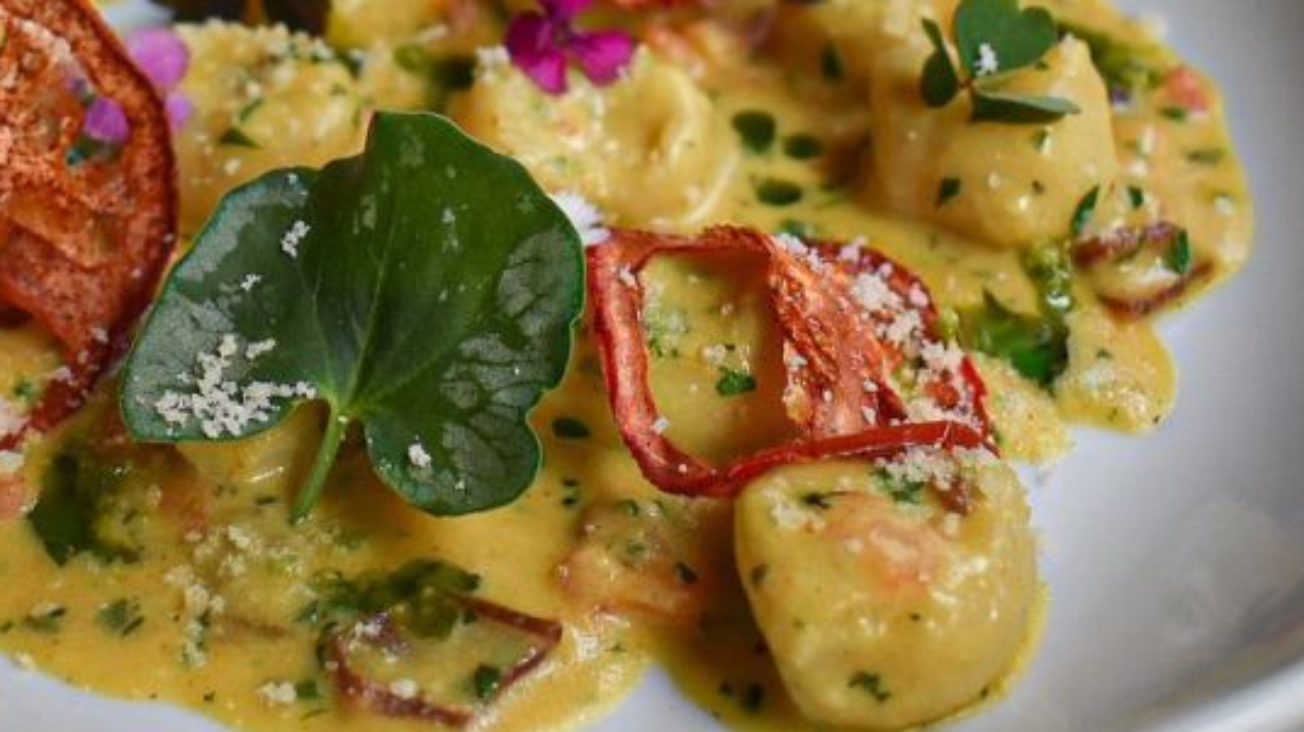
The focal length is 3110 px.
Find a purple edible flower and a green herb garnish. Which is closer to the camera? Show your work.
Purple edible flower: at (560, 35), depth ≈ 32.5 cm
Green herb garnish: at (375, 314), depth ≈ 27.1 cm
Depths: 27.1 < 32.5
Answer: green herb garnish
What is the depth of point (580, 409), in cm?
28.9
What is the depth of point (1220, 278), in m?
0.306
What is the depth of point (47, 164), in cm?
29.4
